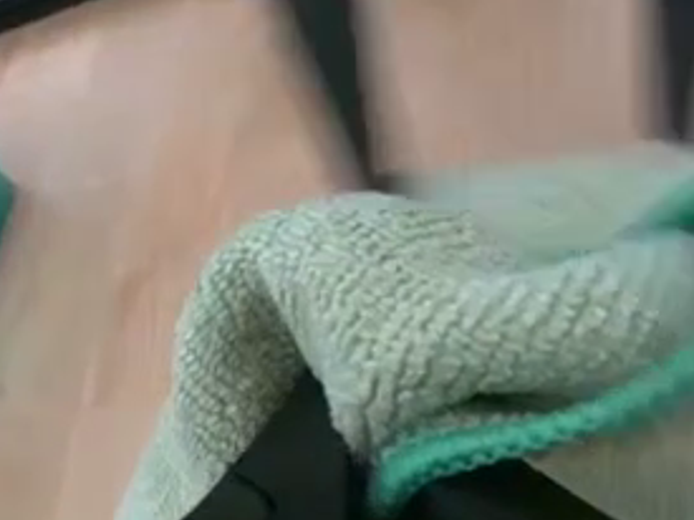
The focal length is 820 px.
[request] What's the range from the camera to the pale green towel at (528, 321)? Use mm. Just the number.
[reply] 78
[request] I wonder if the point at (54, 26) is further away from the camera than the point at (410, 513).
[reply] Yep
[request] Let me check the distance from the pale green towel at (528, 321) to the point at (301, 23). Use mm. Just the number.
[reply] 75
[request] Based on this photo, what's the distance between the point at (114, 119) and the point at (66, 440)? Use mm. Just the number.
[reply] 154
